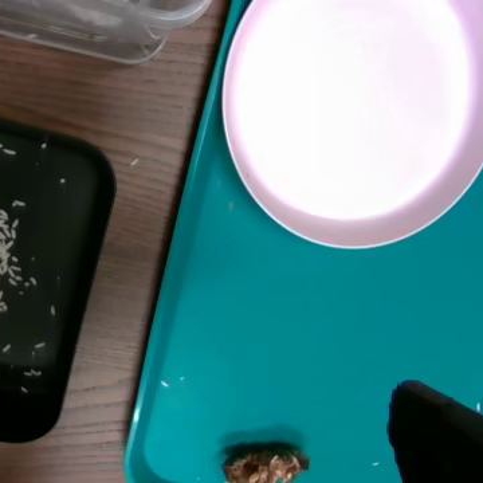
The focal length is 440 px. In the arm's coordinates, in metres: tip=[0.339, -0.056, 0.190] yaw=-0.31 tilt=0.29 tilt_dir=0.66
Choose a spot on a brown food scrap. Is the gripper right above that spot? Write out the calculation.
Brown food scrap: pixel (267, 463)
Where the gripper would land: (132, 230)
Offset right in the picture ≈ 0.095 m
Offset up in the picture ≈ -0.175 m
Picture right, in the arm's axes = (cos(yaw), sin(yaw)) = (cos(-0.31), sin(-0.31)) = (0.952, -0.305)
Picture up, in the arm's axes = (-sin(yaw), cos(yaw)) = (0.305, 0.952)
Move = offset right × picture right + offset up × picture up = 0.095 × (0.952, -0.305) + (-0.175) × (0.305, 0.952) = (0.037, -0.196) m
New position = tip + move = (0.339, -0.056) + (0.037, -0.196) = (0.376, -0.252) m
Length of the move = √(0.037² + (-0.196)²) = 0.199 m
Lined up (within 0.02 m)? 0.199 ≥ 0.02, so no
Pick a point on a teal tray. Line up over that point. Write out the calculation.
Teal tray: pixel (297, 322)
Where the gripper would land: (132, 230)
Offset right in the picture ≈ 0.117 m
Offset up in the picture ≈ -0.071 m
Picture right, in the arm's axes = (cos(yaw), sin(yaw)) = (cos(-0.31), sin(-0.31)) = (0.952, -0.305)
Picture up, in the arm's axes = (-sin(yaw), cos(yaw)) = (0.305, 0.952)
Move = offset right × picture right + offset up × picture up = 0.117 × (0.952, -0.305) + (-0.071) × (0.305, 0.952) = (0.090, -0.103) m
New position = tip + move = (0.339, -0.056) + (0.090, -0.103) = (0.429, -0.159) m
Length of the move = √(0.090² + (-0.103)²) = 0.137 m
Lined up to begin with (within 0.02 m)? 0.137 ≥ 0.02, so no
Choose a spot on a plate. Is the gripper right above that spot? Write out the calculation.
Plate: pixel (365, 79)
Where the gripper would land: (132, 230)
Offset right in the picture ≈ 0.150 m
Offset up in the picture ≈ 0.098 m
Picture right, in the arm's axes = (cos(yaw), sin(yaw)) = (cos(-0.31), sin(-0.31)) = (0.952, -0.305)
Picture up, in the arm's axes = (-sin(yaw), cos(yaw)) = (0.305, 0.952)
Move = offset right × picture right + offset up × picture up = 0.150 × (0.952, -0.305) + 0.098 × (0.305, 0.952) = (0.173, 0.048) m
New position = tip + move = (0.339, -0.056) + (0.173, 0.048) = (0.512, -0.008) m
Length of the move = √(0.173² + 0.048²) = 0.180 m
Lined up (within 0.02 m)? 0.180 ≥ 0.02, so no
